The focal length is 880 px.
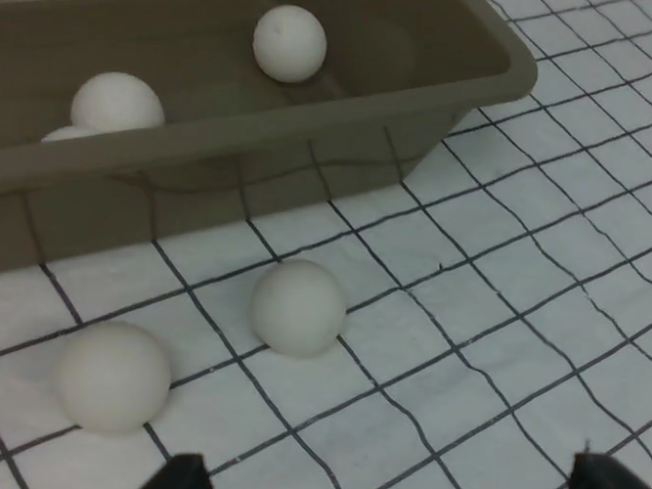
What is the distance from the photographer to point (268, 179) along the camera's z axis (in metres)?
0.36

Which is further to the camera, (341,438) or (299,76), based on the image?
(299,76)

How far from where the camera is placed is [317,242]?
40.8 centimetres

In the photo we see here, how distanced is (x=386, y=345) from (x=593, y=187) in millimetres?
205

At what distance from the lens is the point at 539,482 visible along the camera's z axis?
353 millimetres

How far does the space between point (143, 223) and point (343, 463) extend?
122mm

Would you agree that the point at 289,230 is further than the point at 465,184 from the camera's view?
No

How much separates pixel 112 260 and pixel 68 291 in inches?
0.92

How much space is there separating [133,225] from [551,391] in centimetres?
19.5

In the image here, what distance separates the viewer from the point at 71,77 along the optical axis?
42.7 cm

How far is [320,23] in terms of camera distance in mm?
492

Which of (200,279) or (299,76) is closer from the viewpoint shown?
(200,279)

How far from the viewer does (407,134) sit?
38.9cm

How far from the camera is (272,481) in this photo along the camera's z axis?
1.049ft

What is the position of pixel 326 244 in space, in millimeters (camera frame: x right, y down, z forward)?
(1, 0, 409)

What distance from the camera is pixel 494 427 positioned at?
1.199 ft

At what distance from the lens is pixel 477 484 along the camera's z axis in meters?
0.34

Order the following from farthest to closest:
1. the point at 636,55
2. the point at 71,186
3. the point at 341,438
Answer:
the point at 636,55, the point at 341,438, the point at 71,186

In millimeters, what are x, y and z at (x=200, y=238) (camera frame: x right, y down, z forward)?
(-54, -3, 389)

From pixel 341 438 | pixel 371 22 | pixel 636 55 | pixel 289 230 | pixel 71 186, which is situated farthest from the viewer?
pixel 636 55

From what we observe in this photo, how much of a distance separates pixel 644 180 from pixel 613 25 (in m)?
0.18

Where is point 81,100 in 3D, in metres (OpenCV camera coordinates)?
(-0.101, -0.060, 0.379)

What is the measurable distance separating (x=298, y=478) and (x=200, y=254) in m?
0.11
